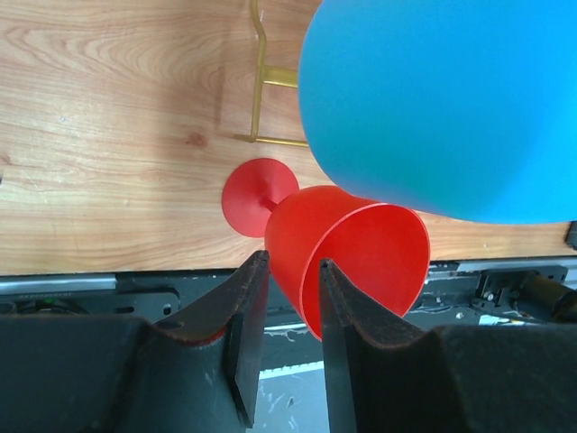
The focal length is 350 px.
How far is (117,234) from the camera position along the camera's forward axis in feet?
0.935

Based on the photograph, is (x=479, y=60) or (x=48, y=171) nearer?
(x=479, y=60)

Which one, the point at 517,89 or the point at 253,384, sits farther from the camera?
the point at 253,384

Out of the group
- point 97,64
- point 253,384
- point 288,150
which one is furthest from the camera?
point 288,150

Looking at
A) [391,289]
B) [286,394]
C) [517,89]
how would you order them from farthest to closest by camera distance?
[286,394] → [391,289] → [517,89]

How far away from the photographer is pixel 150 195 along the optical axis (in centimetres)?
28.6

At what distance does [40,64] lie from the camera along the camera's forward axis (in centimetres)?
23.3

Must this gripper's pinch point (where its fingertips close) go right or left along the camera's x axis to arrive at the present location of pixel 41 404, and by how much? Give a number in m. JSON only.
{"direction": "left", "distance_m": 0.021}

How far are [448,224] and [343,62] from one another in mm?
383

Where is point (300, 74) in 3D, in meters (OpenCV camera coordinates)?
(0.002, -0.048, 0.116)

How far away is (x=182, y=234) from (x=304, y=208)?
163mm

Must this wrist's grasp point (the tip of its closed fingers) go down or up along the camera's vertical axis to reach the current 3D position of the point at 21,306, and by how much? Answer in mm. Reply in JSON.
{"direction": "down", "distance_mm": 48}

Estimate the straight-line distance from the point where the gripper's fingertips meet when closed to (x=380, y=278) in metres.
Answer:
0.090

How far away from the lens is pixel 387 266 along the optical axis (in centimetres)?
21.7

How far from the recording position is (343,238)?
0.241 meters

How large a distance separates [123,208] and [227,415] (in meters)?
0.247

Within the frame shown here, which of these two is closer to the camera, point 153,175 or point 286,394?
point 153,175

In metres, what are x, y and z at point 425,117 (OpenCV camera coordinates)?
(0.029, -0.023, 0.078)

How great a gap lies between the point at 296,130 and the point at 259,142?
36 mm

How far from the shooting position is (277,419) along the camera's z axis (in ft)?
1.361

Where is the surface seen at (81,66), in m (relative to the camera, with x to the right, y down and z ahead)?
(-0.148, -0.107, 0.242)

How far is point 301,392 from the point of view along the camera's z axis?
418 mm

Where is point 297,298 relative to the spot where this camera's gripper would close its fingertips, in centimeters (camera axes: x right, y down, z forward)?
(0.2, 1.9, 1.9)

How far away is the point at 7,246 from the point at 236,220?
0.567 ft

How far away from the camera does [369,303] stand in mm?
95

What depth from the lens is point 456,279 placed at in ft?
1.555

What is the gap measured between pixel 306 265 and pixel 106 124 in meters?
0.198
